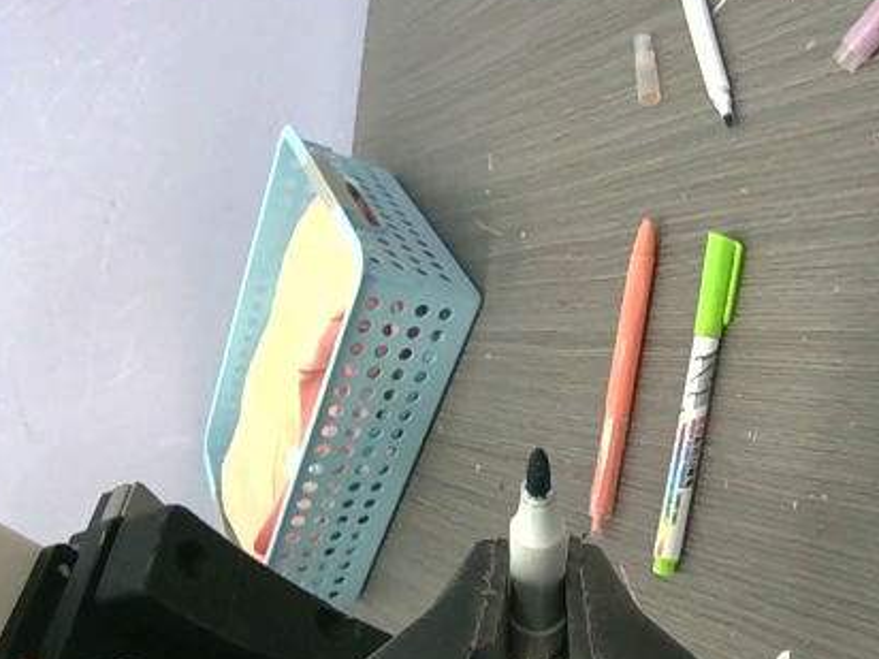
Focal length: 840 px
If each half of the frame held a separate inventory, which half's inventory, left or right, would contain the orange pen at (645, 248)? -> right
A person stands in front of the camera, facing it. Which of their hands, left or right, is farther from the orange pen at (645, 248)? -> right
